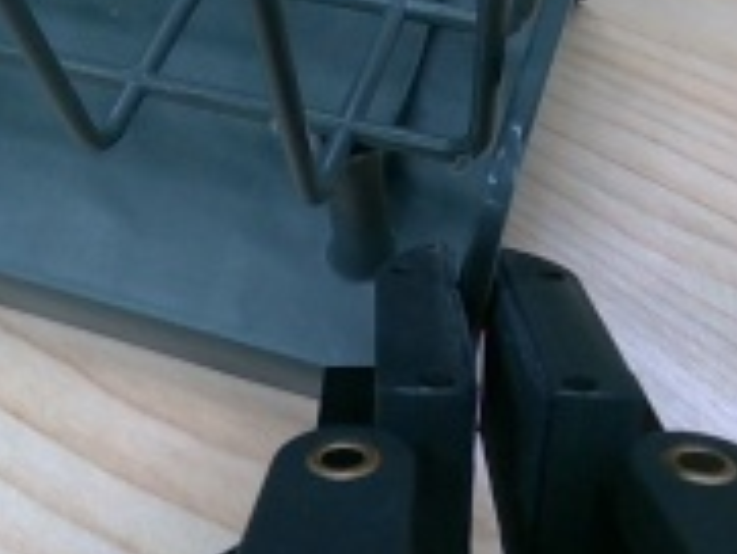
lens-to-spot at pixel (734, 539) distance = 60 mm
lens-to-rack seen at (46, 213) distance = 138 mm
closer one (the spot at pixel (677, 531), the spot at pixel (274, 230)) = The spot at pixel (677, 531)
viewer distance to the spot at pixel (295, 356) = 119 mm
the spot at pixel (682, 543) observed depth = 60 mm
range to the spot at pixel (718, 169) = 153 mm
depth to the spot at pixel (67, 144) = 145 mm
